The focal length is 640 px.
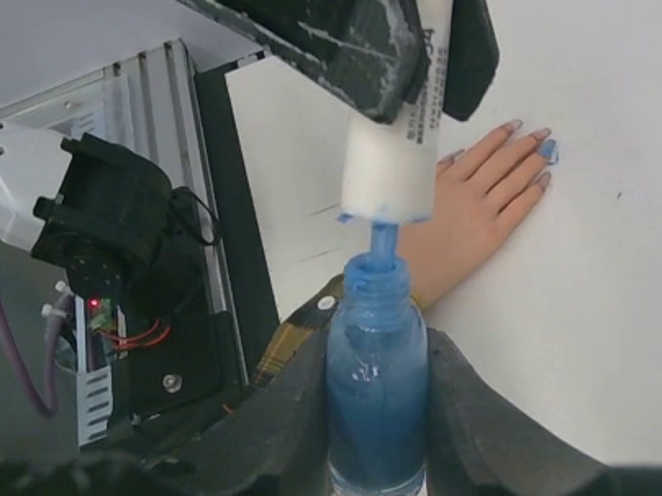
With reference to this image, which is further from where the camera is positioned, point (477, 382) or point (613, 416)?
point (613, 416)

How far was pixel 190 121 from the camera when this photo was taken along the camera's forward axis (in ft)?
2.07

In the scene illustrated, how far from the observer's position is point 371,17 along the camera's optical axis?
100mm

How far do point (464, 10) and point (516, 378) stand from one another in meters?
0.34

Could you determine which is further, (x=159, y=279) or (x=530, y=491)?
(x=159, y=279)

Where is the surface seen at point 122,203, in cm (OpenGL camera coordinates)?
(-12.8, 2.7, -40.9)

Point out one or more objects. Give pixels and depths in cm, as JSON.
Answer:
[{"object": "nails", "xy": [548, 148], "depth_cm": 49.4}, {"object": "blue polish bottle", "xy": [377, 413], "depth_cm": 11.4}]

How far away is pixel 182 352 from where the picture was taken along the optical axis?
18.91 inches

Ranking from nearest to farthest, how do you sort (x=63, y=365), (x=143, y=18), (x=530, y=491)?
(x=530, y=491), (x=63, y=365), (x=143, y=18)

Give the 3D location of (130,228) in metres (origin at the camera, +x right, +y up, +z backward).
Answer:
(-0.123, 0.012, -0.407)

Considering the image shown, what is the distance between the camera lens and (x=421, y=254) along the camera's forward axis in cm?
44.1

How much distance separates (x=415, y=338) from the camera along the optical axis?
0.11m

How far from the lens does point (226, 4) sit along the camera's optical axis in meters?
0.11

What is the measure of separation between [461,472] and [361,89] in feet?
0.20

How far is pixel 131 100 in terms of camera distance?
670 millimetres

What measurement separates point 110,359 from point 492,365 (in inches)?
11.51

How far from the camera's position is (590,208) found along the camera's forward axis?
46.1 cm

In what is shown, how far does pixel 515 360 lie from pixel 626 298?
8.8 cm
